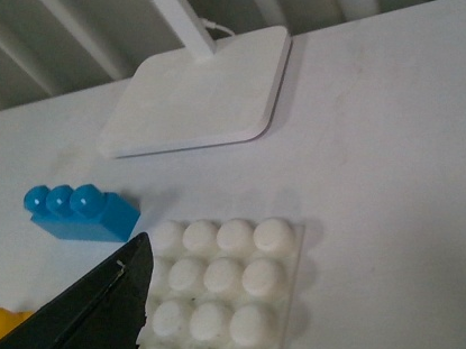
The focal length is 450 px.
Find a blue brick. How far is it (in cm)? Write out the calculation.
Pixel: (84, 212)
Endpoints: (32, 212), (138, 212)
Size in pixels = 138 - 32 = 106 px
True size ≈ 9.4 cm
Depth = focal length · true size / size in pixels = 450 · 9.4 / 106 = 39.9 cm
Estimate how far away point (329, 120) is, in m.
0.398
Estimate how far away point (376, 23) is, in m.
0.463
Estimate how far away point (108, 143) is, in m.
0.483
